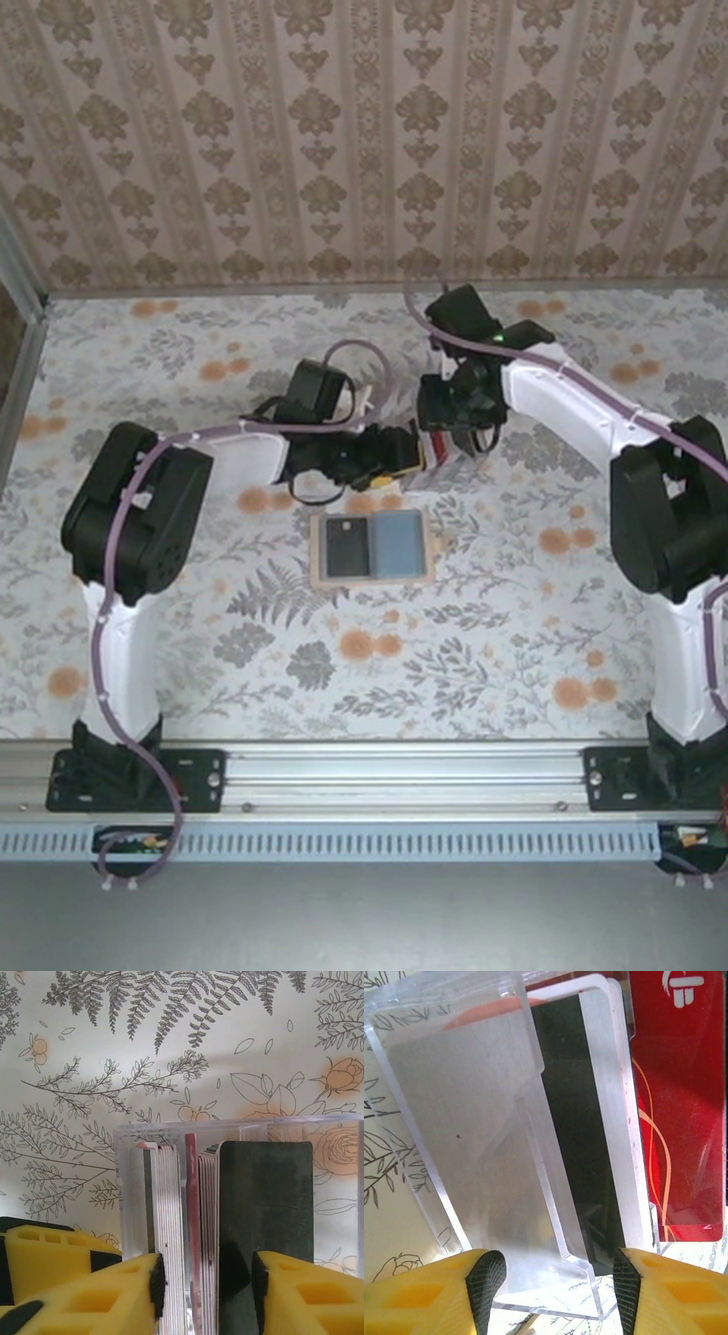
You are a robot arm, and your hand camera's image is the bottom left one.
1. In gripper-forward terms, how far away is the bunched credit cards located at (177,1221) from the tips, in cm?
Roughly 2.5 cm
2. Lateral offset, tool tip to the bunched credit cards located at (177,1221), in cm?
1.2 cm left
